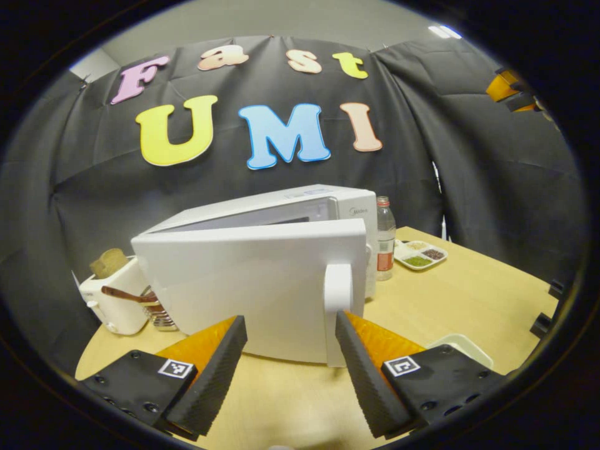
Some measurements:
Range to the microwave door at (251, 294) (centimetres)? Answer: about 19.7 centimetres
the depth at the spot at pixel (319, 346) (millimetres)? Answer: about 214 millimetres
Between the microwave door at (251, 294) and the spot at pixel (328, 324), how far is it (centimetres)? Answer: about 9.2 centimetres
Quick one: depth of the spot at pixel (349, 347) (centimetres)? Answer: about 9.8 centimetres
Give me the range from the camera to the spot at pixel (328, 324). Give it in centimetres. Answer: about 14.7 centimetres
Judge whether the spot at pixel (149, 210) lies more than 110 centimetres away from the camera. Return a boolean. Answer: false
